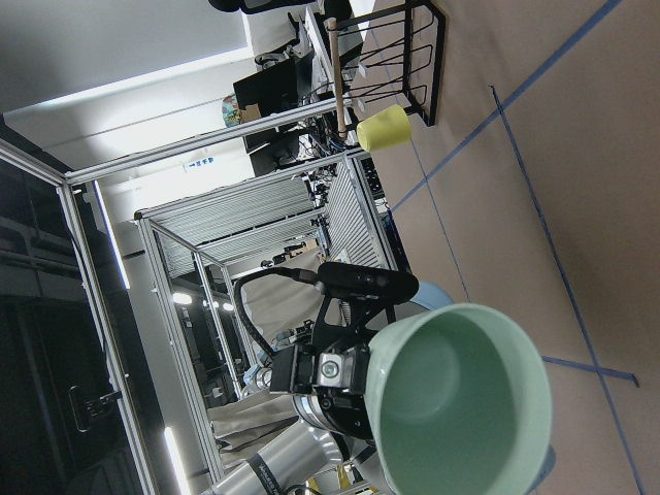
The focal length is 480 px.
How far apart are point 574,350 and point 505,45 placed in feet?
1.49

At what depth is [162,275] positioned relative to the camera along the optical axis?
6.942 ft

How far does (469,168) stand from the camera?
34.38 inches

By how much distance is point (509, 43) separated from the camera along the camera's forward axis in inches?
25.04

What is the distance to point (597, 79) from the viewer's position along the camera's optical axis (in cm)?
50.6

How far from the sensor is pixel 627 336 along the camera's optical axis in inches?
23.31

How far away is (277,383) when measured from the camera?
0.32 m

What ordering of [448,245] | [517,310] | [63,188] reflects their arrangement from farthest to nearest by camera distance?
[63,188], [448,245], [517,310]

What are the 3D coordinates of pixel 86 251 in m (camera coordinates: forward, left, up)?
(1.429, 0.735, -0.015)

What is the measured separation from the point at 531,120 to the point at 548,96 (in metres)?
0.05

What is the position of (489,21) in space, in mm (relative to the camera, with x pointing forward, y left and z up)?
(663, -220, 313)

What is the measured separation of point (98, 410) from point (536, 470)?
1405 millimetres

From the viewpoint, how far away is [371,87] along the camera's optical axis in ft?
4.10

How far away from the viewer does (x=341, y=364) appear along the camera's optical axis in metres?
0.29

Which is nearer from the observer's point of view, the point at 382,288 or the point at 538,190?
the point at 382,288

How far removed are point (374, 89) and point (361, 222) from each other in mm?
1069

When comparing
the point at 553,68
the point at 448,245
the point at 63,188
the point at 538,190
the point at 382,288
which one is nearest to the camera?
the point at 382,288

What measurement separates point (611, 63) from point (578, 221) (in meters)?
0.21

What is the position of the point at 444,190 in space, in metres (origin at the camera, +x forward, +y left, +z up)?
(1.021, -0.243, 0.119)

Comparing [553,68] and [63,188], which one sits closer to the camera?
[553,68]

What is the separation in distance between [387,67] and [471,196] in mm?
412

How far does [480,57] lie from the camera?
0.72 metres

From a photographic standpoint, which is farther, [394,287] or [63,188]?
[63,188]
